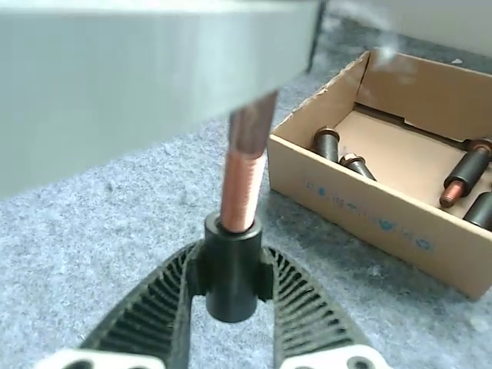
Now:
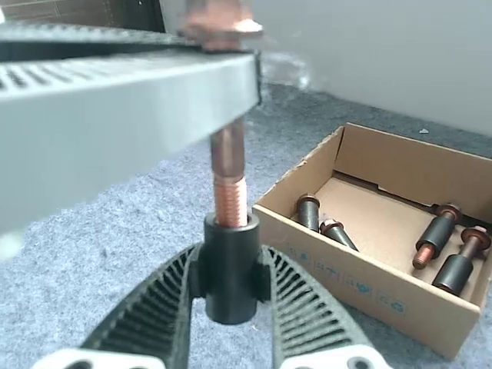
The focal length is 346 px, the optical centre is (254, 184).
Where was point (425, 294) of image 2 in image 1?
[457, 230]
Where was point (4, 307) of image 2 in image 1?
[9, 240]
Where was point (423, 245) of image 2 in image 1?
[453, 182]
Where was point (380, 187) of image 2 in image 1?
[406, 122]
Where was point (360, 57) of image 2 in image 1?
out of view
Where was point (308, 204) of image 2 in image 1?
[327, 137]
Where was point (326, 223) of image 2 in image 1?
[346, 157]
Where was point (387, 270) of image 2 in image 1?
[415, 204]
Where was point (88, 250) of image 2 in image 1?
[92, 184]
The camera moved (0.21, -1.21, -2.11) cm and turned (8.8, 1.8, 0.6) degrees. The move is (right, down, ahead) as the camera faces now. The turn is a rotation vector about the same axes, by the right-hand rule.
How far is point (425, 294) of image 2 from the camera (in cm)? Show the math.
In image 1: (457, 230)
Lens distortion: small
With the camera's turn undone = (457, 230) rotated by (-8.8, -1.8, -0.6) degrees = (450, 282)
Shift in x = 450 − 425 = 25 px
Pixels from centre = 450 − 254 = 196 px
Depth = (focal length × move right − pixels from centre × move ahead) ÷ shift = (346 × 0.21 − 196 × (-2.11)) ÷ 25 = (72.66 − (-413.56)) ÷ 25 = 486.22 ÷ 25 = 19.4 cm
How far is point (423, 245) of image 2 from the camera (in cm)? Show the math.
In image 1: (453, 182)
Lens distortion: small
With the camera's turn undone = (453, 182) rotated by (-8.8, -1.8, -0.6) degrees = (441, 233)
Shift in x = 441 − 423 = 18 px
Pixels from centre = 441 − 254 = 187 px
Depth = (focal length × move right − pixels from centre × move ahead) ÷ shift = (346 × 0.21 − 187 × (-2.11)) ÷ 18 = (72.66 − (-394.57)) ÷ 18 = 467.23 ÷ 18 = 26.0 cm
